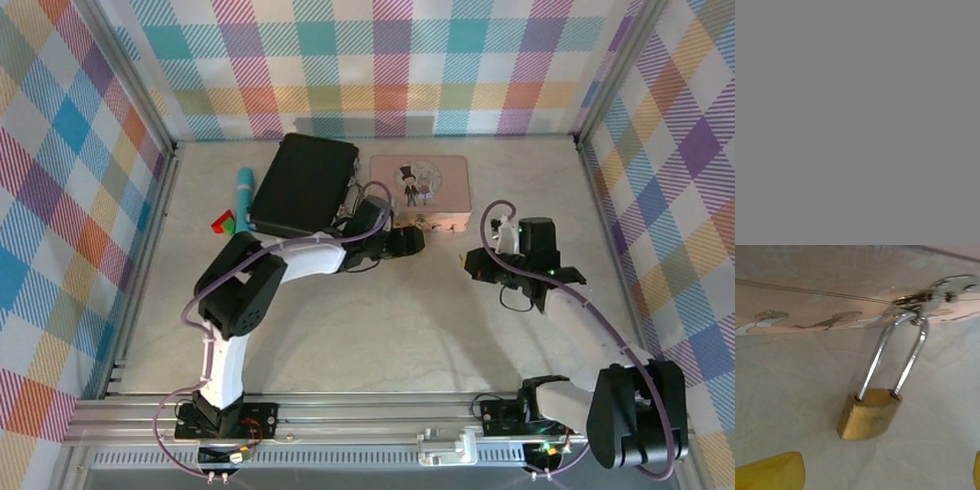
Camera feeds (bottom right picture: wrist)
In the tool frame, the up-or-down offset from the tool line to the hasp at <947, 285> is 6 centimetres up.
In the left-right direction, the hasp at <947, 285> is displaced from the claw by 2 centimetres to the right.
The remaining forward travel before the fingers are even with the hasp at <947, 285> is 2 centimetres.
